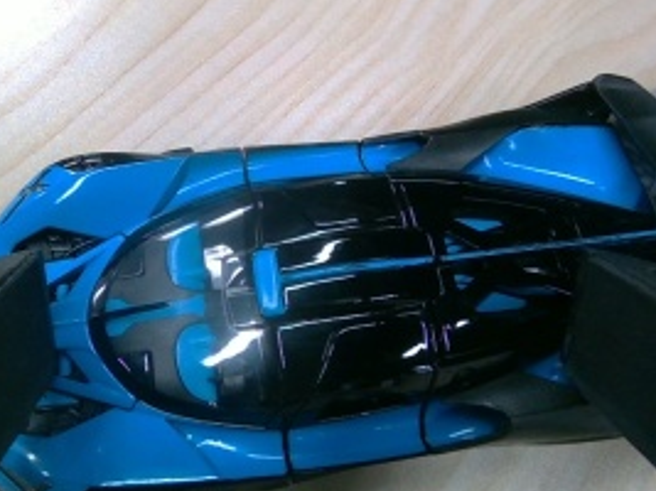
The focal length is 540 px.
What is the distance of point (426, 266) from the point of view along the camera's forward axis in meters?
0.10

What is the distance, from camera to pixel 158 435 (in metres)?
0.09

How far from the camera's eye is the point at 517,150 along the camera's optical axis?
113 millimetres

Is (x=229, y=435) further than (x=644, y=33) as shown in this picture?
No

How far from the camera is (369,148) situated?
11.2cm

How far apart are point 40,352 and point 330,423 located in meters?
0.05

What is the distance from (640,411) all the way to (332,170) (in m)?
0.06

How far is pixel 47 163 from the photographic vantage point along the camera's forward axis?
0.411 feet

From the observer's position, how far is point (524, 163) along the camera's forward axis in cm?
11.3

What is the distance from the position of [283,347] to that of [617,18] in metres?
0.15

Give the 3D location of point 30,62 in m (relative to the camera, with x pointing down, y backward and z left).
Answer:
(-0.050, -0.135, 0.081)

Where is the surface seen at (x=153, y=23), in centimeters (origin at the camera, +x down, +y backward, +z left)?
(-6.4, -14.6, 5.0)

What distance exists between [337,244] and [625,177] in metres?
0.06

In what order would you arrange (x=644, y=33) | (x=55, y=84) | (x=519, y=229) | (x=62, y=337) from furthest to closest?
(x=644, y=33), (x=55, y=84), (x=519, y=229), (x=62, y=337)

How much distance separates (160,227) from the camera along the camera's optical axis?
99 millimetres

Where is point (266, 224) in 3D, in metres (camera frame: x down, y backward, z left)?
(-0.004, -0.099, 0.012)

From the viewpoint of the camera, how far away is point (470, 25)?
164 millimetres

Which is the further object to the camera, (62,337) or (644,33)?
(644,33)

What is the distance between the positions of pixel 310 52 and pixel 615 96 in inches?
2.98

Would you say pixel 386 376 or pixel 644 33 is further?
pixel 644 33

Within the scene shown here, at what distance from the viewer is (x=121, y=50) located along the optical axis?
14.1 centimetres

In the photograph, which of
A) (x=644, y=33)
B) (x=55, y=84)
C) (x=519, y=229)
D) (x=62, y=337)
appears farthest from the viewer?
(x=644, y=33)

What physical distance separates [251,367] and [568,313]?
0.172 ft
